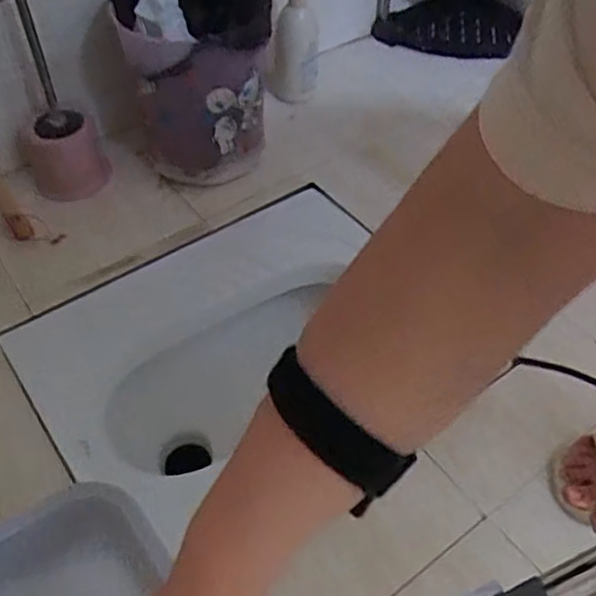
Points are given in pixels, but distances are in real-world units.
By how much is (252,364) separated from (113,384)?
213mm

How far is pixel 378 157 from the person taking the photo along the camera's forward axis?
3.868ft

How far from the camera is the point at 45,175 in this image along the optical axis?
1.059 m

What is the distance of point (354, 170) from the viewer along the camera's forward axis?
1.157m

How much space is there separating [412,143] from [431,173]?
96.8 cm

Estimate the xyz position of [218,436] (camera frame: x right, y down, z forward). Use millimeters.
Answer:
(-126, 218, 1050)

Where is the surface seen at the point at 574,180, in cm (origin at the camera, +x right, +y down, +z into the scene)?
(9.5, -4.1, 23.2)

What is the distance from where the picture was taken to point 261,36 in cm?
98.2

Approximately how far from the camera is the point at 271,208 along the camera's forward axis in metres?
1.104

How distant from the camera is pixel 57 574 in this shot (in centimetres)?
57.3

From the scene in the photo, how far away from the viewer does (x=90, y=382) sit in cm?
94.5

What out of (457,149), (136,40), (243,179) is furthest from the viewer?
(243,179)

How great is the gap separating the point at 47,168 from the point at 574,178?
0.977 meters

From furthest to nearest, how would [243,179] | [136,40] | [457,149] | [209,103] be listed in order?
[243,179] > [209,103] > [136,40] > [457,149]

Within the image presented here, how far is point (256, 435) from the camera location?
30.0 cm

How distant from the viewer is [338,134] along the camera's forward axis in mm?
1240

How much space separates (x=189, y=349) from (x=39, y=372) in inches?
8.43

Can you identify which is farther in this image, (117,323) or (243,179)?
(243,179)

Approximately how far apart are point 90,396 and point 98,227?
0.278 metres

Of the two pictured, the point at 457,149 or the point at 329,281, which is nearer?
the point at 457,149

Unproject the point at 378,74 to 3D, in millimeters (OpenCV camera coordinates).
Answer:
(176, -488, 1436)

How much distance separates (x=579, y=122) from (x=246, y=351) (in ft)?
2.745

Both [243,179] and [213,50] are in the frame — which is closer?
[213,50]
